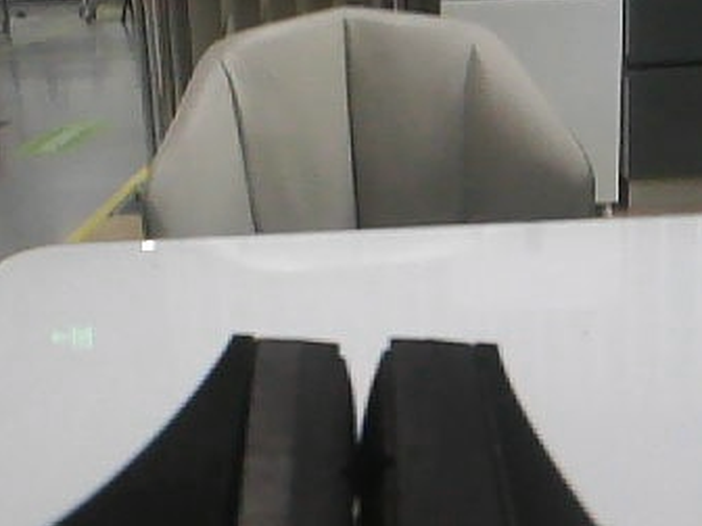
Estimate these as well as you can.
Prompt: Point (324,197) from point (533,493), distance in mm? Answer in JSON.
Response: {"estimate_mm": 1097}

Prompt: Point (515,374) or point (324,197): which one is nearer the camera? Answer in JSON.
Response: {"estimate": "point (515,374)"}

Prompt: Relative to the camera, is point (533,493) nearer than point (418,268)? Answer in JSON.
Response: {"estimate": true}

